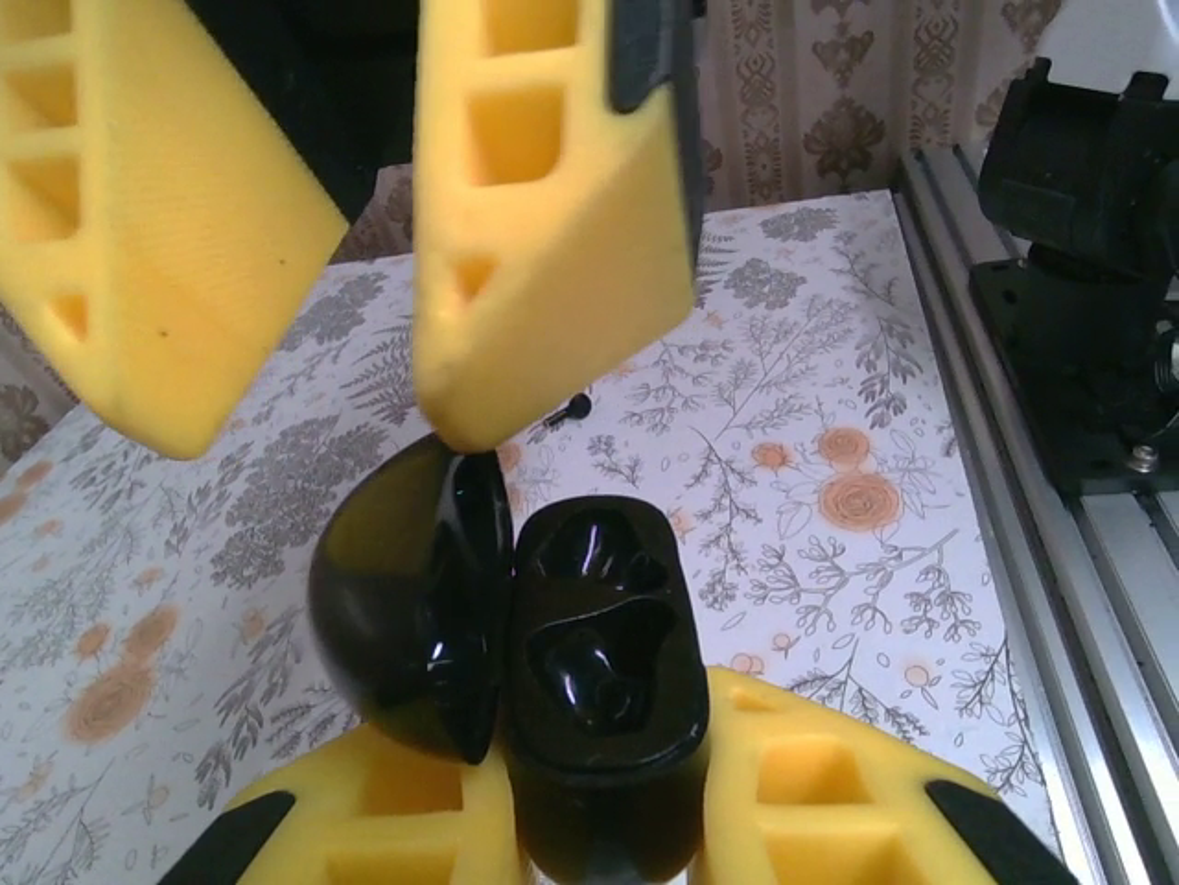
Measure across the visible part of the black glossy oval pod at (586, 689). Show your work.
Real size ≈ 1.9 cm
Opposite edges: (505, 689), (706, 689)
Size in the image = 706 - 505 = 201 px
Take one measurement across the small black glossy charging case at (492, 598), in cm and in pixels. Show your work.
Real size ≈ 4.4 cm
Opposite edges: (362, 486), (703, 778)
Size in the image = √((703 - 362)² + (778 - 486)²) = 449 px
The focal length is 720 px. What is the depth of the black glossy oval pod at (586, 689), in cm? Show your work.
Distance from the camera = focal length · real size / size in the image = 720 · 1.9 / 201 = 6.8 cm
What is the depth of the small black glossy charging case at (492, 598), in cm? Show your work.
Distance from the camera = focal length · real size / size in the image = 720 · 4.4 / 449 = 7.1 cm
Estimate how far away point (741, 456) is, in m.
0.401
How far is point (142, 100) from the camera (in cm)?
8.5
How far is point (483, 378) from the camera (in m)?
0.073
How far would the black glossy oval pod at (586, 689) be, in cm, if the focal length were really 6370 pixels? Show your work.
Distance from the camera = focal length · real size / size in the image = 6370 · 1.9 / 201 = 60.2 cm
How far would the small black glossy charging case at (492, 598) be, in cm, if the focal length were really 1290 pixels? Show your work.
Distance from the camera = focal length · real size / size in the image = 1290 · 4.4 / 449 = 12.6 cm
